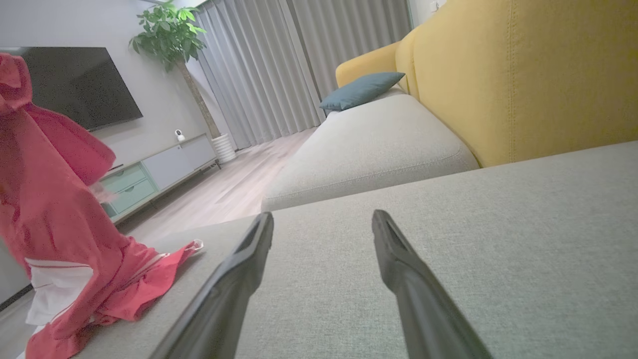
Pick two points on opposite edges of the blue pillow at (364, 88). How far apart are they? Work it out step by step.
Physical size ≈ 53.0 cm
Opposite edges: (325, 109), (398, 72)
Size in the image = √((398 − 325)² + (109 − 72)²) = 82 px
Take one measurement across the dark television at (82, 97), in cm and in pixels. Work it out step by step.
Physical size ≈ 74.4 cm
Opposite edges: (63, 47), (95, 129)
Size in the image = √((95 − 63)² + (129 − 47)²) = 88 px
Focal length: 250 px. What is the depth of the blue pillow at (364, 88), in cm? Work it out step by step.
Distance = focal length × physical size / size in the image = 250 × 53.0 / 82 = 161.6 cm
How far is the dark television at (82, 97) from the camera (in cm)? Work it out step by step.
Distance = focal length × physical size / size in the image = 250 × 74.4 / 88 = 211.4 cm
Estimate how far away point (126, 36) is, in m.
2.675
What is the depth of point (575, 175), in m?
0.268
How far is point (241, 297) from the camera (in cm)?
7.6
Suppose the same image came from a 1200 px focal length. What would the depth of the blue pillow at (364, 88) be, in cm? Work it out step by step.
Distance = focal length × physical size / size in the image = 1200 × 53.0 / 82 = 775.6 cm
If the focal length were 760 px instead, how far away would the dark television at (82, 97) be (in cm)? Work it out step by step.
Distance = focal length × physical size / size in the image = 760 × 74.4 / 88 = 642.5 cm
